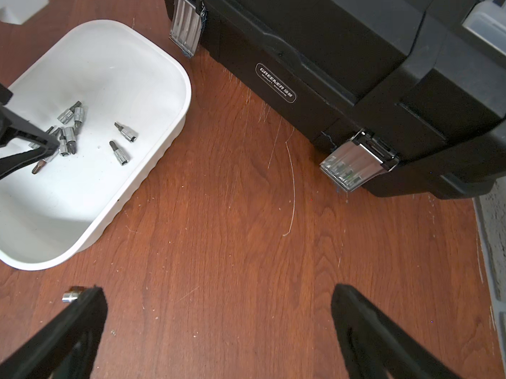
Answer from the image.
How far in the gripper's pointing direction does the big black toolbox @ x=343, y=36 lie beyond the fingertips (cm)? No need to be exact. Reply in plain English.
The gripper's remaining advance to be level with the big black toolbox @ x=343, y=36 is 15 centimeters.
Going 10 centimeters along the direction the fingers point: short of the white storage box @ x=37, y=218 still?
Yes
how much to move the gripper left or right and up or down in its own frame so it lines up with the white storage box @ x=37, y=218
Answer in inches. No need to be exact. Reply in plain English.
The in-plane displacement from the gripper axis to the white storage box @ x=37, y=218 amounts to 8 inches left and 3 inches down.
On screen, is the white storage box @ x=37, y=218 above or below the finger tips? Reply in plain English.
In the picture, the white storage box @ x=37, y=218 is above the finger tips.
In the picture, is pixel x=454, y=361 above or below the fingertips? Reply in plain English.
In the picture, pixel x=454, y=361 is below the fingertips.
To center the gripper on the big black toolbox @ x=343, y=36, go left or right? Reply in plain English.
Compared with the jaws, the big black toolbox @ x=343, y=36 is off to the right.
